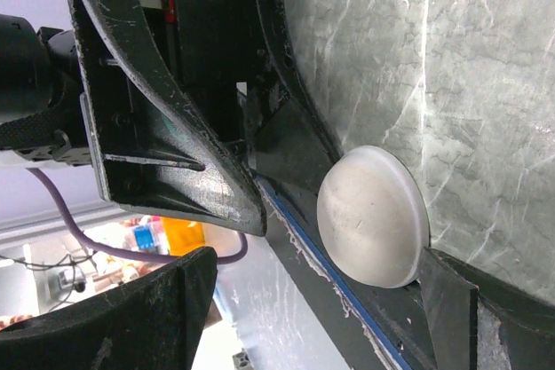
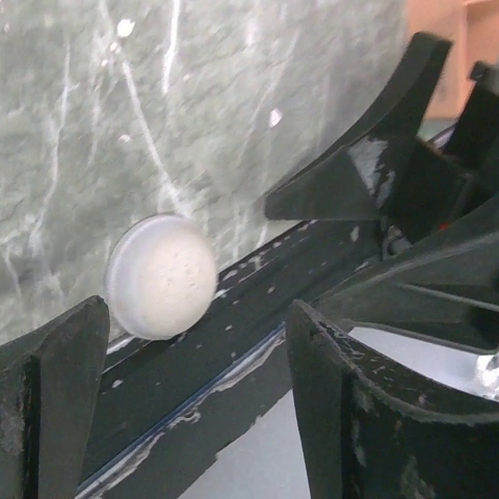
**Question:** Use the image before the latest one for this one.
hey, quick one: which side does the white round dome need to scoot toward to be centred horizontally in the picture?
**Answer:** left

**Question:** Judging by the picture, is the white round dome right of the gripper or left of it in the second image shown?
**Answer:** left

